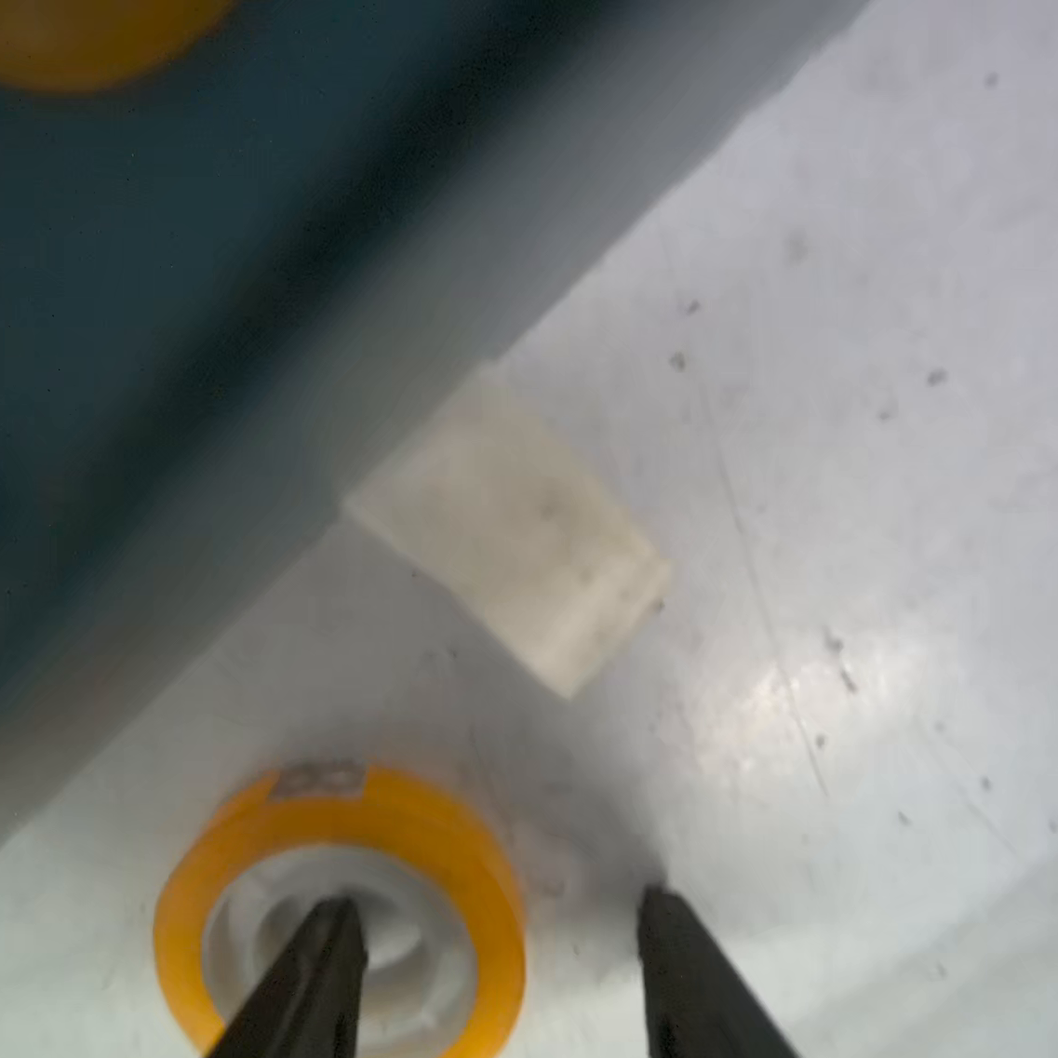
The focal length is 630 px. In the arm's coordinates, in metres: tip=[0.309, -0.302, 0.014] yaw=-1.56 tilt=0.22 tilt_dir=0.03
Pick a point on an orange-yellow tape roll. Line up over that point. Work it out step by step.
Orange-yellow tape roll: pixel (392, 816)
Spot straight below the gripper: (476, 914)
Gap right in the picture ≈ -0.012 m
Gap up in the picture ≈ 0.022 m
Picture right, in the arm's axes = (cos(yaw), sin(yaw)) = (cos(-1.56), sin(-1.56)) = (0.011, -1.000)
Picture up, in the arm's axes = (-sin(yaw), cos(yaw)) = (1.000, 0.011)
Move = gap right * picture right + gap up * picture up = -0.012 * (0.011, -1.000) + 0.022 * (1.000, 0.011) = (0.022, 0.012) m
Target = tip + move = (0.309, -0.302) + (0.022, 0.012) = (0.331, -0.290) m
Distance to move = sqrt(0.022^2 + 0.012^2) = 0.025 m
Lined up to begin with (within 0.02 m)? 0.025 >= 0.02, so no
